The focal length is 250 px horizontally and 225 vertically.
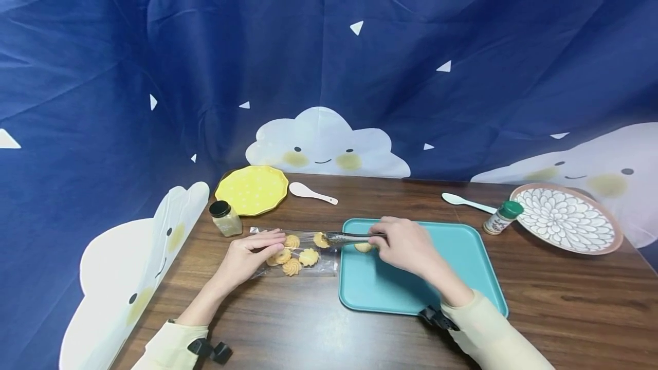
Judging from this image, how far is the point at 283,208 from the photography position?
0.671 m

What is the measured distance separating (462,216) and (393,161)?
227mm

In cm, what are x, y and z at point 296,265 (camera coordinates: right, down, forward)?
(-5.9, 19.6, 53.7)

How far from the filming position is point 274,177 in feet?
2.407

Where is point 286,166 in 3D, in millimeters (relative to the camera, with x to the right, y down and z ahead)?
(-109, -60, 739)

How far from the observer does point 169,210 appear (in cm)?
49.1

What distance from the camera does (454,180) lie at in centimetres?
69.8

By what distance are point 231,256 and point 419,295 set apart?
1.201 ft

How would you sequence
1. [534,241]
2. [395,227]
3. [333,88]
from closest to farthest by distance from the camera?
[395,227], [333,88], [534,241]

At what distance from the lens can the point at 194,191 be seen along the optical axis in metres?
0.610

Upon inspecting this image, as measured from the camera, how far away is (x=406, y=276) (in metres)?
0.498

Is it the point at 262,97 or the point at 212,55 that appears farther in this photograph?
the point at 262,97

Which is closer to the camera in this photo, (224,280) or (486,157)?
(224,280)

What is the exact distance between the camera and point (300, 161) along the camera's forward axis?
714 mm

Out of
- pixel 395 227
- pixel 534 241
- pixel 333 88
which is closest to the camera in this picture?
pixel 395 227

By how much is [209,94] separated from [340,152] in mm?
341

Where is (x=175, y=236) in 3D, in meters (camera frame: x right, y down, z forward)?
(-0.331, 0.130, 0.550)

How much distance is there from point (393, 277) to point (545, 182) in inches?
19.56

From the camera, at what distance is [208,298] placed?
434 mm

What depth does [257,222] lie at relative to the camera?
0.638 meters

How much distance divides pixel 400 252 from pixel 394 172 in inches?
13.39

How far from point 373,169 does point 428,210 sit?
0.608 ft

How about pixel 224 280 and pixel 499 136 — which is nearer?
pixel 224 280
